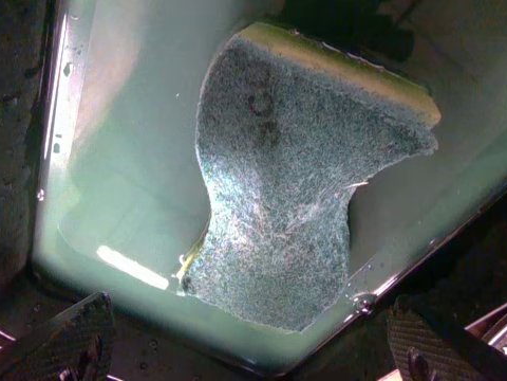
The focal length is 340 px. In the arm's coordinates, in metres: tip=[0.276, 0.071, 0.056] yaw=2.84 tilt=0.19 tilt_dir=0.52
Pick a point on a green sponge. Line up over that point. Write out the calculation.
Green sponge: at (292, 180)
Spot straight below the gripper: (261, 232)
Error right in the picture: about 0.008 m
Error up in the picture: about 0.024 m
Picture right, in the arm's axes = (cos(yaw), sin(yaw)) = (cos(2.84), sin(2.84)) = (-0.955, 0.297)
Picture up, in the arm's axes = (-sin(yaw), cos(yaw)) = (-0.297, -0.955)
Move = error right * picture right + error up * picture up = 0.008 * (-0.955, 0.297) + 0.024 * (-0.297, -0.955) = (-0.015, -0.021) m
Target = tip + move = (0.276, 0.071) + (-0.015, -0.021) = (0.261, 0.050) m
Distance to move = sqrt((-0.015)^2 + (-0.021)^2) = 0.026 m
Lined up before the move (within 0.02 m)? 0.026 >= 0.02, so no
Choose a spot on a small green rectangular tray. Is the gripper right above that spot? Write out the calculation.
Small green rectangular tray: at (134, 127)
Spot straight below the gripper: (261, 232)
Error right in the picture: about -0.057 m
Error up in the picture: about 0.024 m
Picture right, in the arm's axes = (cos(yaw), sin(yaw)) = (cos(2.84), sin(2.84)) = (-0.955, 0.297)
Picture up, in the arm's axes = (-sin(yaw), cos(yaw)) = (-0.297, -0.955)
Move = error right * picture right + error up * picture up = -0.057 * (-0.955, 0.297) + 0.024 * (-0.297, -0.955) = (0.047, -0.040) m
Target = tip + move = (0.276, 0.071) + (0.047, -0.040) = (0.323, 0.031) m
Distance to move = sqrt(0.047^2 + (-0.040)^2) = 0.062 m
Lined up (within 0.02 m)? 0.062 >= 0.02, so no
